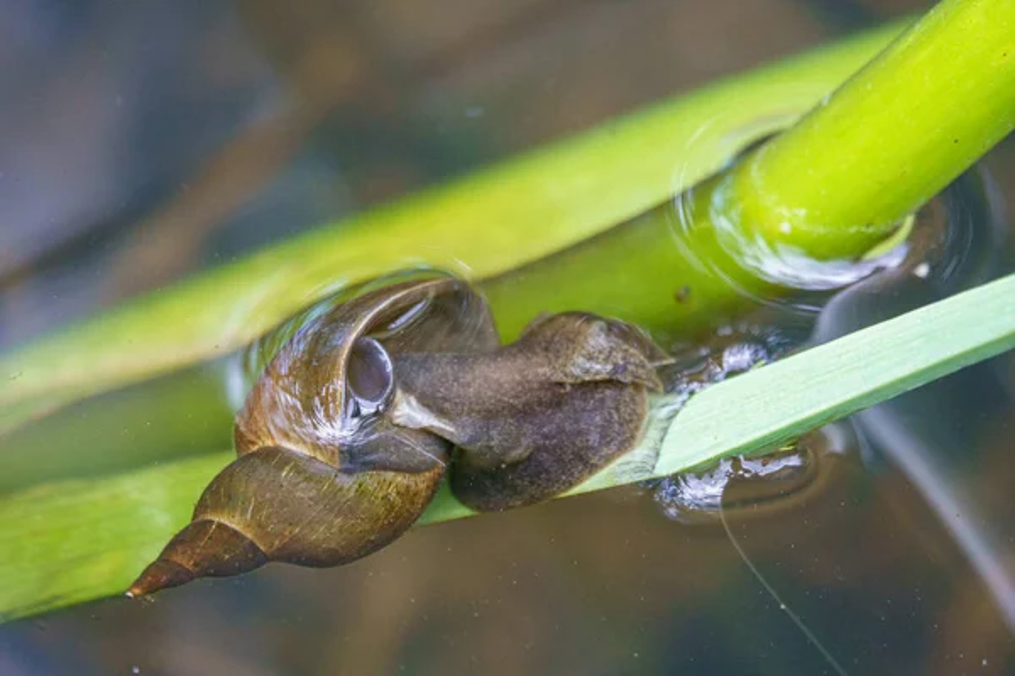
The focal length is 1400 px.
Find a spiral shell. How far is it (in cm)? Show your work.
Pixel: (329, 441)
Edges: (146, 594), (464, 283)
Size in pixels = sqrt((464 - 146)**2 + (594 - 283)**2) = 445 px
Real size ~ 4.5 cm
Distance from the camera = focal length * real size / size in pixels = 1400 * 4.5 / 445 = 14.2 cm
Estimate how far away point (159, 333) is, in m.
0.17
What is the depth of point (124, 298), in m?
0.17
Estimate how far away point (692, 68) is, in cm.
18.7
